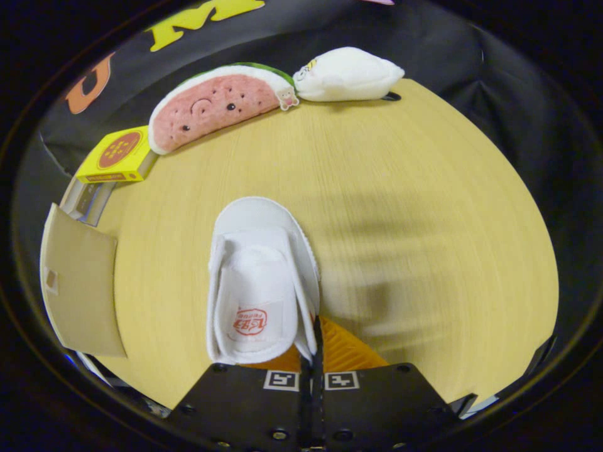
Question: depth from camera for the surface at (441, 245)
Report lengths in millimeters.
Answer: approximately 166 millimeters

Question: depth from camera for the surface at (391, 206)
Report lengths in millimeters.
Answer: approximately 197 millimeters

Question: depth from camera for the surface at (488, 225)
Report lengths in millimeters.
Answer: approximately 159 millimeters

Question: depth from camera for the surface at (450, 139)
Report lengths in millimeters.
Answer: approximately 227 millimeters

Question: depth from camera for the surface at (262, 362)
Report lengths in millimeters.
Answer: approximately 81 millimeters

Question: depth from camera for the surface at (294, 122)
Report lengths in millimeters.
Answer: approximately 300 millimeters

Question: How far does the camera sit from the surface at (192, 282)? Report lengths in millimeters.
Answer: approximately 194 millimeters

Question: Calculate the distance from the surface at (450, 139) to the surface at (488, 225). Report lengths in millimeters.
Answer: approximately 176 millimeters

